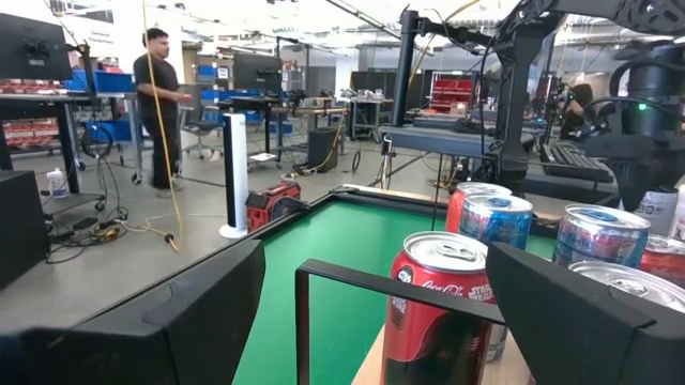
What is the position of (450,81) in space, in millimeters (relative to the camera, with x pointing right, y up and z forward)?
(1225, 1335, 4047)

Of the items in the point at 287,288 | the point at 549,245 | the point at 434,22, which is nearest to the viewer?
the point at 287,288

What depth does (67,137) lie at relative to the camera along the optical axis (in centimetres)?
253.5

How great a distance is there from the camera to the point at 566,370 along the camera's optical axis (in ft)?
0.247

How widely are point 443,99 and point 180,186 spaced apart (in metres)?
3.070

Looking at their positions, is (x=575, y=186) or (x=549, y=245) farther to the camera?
(x=575, y=186)

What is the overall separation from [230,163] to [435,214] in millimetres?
1816

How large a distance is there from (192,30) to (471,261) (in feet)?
17.927

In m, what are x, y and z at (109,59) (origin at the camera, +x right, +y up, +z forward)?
(-2.849, 1.649, 4.142)

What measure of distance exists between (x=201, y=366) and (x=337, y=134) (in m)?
4.158

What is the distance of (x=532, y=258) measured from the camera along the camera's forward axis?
0.092m

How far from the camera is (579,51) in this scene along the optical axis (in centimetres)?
383.7

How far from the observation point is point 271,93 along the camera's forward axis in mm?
4155

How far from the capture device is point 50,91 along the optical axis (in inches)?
100.72

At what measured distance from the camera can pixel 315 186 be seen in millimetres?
3454

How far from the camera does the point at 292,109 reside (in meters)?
4.287

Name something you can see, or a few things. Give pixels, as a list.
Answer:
- table [321, 257]

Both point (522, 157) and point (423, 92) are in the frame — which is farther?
point (423, 92)
